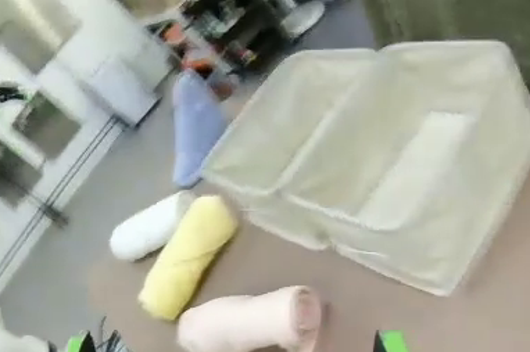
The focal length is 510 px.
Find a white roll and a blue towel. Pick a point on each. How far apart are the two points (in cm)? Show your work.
White roll: at (147, 230), depth ≈ 101.2 cm
Blue towel: at (200, 124), depth ≈ 107.7 cm
Offset across the image ≈ 24.9 cm
Depth offset = 107.7 - 101.2 = 6.5 cm
Total distance = √(offset across the image² + depth offset²) = √(24.9² + 6.5²) = 25.7 cm
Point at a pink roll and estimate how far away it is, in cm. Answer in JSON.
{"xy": [228, 327], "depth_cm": 66.0}
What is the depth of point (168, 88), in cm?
440.4
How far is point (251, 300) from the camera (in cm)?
66.1
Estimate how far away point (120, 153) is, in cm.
430.7
